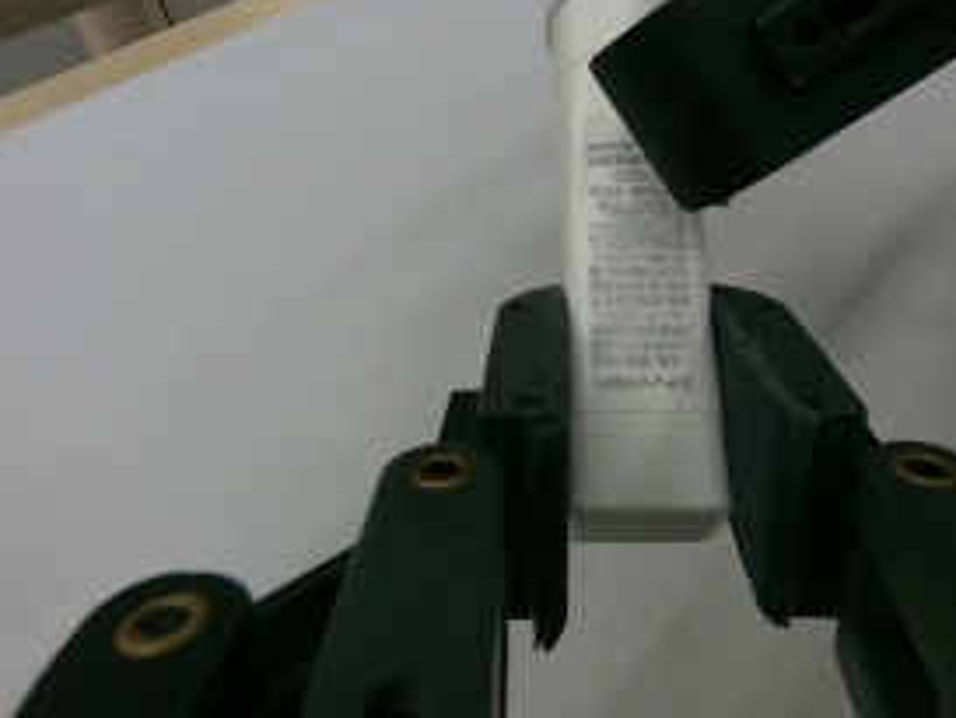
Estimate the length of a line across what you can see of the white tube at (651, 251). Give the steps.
Real size ≈ 1.6 cm
Opposite edges: (566, 256), (702, 249)
Apparent size = √((702 − 566)² + (256 − 249)²) = 136 px
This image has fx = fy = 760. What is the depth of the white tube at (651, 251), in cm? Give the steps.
Distance from the camera = focal length × real size ÷ apparent size = 760 × 1.6 ÷ 136 = 8.9 cm
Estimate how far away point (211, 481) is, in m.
0.181
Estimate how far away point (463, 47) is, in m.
0.336
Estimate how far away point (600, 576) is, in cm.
15.5
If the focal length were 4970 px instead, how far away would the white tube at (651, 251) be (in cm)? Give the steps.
Distance from the camera = focal length × real size ÷ apparent size = 4970 × 1.6 ÷ 136 = 58.5 cm
